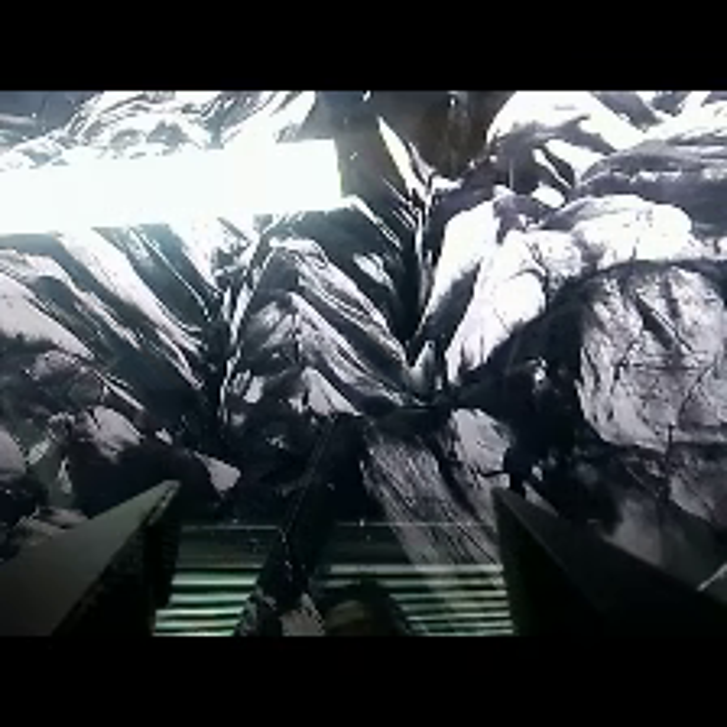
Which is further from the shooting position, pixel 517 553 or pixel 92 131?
pixel 92 131

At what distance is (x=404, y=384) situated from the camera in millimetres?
326

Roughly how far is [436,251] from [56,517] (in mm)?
256

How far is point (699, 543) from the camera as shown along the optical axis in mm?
334

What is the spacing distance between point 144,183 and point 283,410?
0.382 feet

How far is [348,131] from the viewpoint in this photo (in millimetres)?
279

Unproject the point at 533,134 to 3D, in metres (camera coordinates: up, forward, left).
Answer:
(0.096, 0.266, -0.078)

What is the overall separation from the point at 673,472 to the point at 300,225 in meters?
0.19

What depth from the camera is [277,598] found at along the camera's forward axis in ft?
1.34

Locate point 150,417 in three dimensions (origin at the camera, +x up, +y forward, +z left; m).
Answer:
(-0.006, 0.364, 0.081)

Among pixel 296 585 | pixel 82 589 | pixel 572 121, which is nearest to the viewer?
pixel 82 589

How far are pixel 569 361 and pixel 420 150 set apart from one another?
10.5 cm

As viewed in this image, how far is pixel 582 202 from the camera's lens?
27.4 cm

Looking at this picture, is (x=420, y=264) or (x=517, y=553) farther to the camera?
(x=420, y=264)

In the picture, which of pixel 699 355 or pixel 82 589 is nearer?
pixel 82 589

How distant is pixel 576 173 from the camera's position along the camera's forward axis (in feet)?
0.89

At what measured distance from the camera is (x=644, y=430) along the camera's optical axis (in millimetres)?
313

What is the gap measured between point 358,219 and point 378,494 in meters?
0.14

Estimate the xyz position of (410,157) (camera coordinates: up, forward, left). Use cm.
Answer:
(9.2, 27.9, -3.5)

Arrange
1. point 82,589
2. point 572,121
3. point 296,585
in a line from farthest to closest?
point 296,585
point 572,121
point 82,589

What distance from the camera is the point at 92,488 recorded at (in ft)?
1.30

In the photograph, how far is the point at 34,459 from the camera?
1.290 feet

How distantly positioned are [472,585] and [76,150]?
0.893ft
